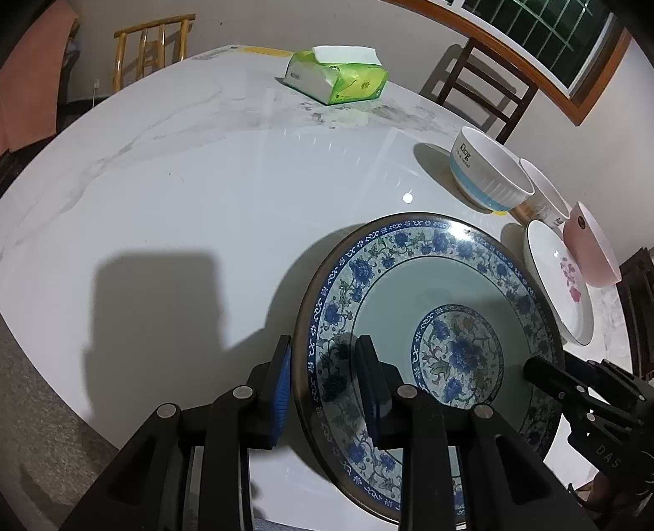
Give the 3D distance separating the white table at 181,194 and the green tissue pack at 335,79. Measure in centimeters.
24.7 cm
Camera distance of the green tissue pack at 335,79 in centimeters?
27.5 cm
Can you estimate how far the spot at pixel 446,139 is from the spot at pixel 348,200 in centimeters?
28.4 cm
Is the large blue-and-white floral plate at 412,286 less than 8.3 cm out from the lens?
No
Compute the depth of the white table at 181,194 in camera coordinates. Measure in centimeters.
17.2 cm
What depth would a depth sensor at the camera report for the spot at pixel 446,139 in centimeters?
36.1 cm
